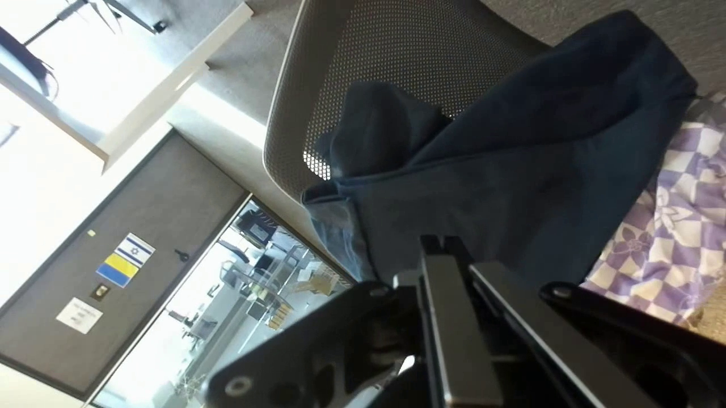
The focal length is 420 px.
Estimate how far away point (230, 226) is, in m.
4.573
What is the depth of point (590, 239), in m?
0.250
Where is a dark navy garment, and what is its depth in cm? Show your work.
Pixel: (520, 177)
Endpoints: (313, 224), (679, 125)
Apparent size = √((679 − 313)² + (224 − 125)²) = 379 px
Actual size ≈ 23.4 cm
Distance = focal length × actual size ÷ apparent size = 420 × 23.4 ÷ 379 = 25.9 cm
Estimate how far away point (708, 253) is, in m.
0.225
